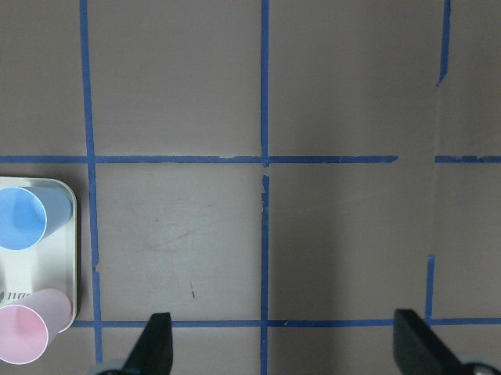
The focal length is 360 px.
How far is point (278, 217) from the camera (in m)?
0.51
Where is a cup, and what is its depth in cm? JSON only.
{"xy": [51, 305], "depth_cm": 47.4}
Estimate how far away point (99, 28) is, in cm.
48.2
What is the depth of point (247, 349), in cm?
53.5
